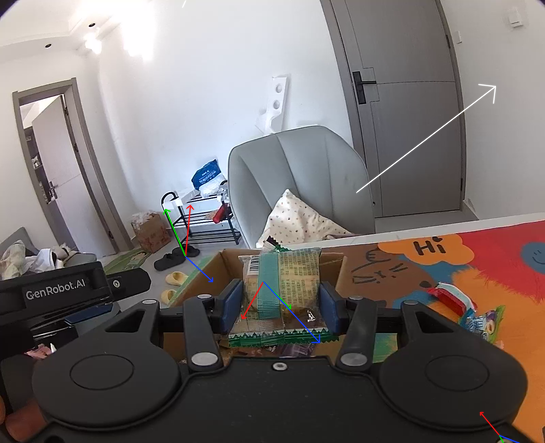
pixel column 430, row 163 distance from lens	1.57 m
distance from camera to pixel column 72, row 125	1.79 m
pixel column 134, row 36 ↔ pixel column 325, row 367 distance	2.59 m
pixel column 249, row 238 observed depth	0.73 m
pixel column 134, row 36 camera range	1.50 m
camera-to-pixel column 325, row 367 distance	0.05 m
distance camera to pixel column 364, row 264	0.37 m
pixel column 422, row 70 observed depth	1.27 m
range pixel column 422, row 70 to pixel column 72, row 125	3.11 m
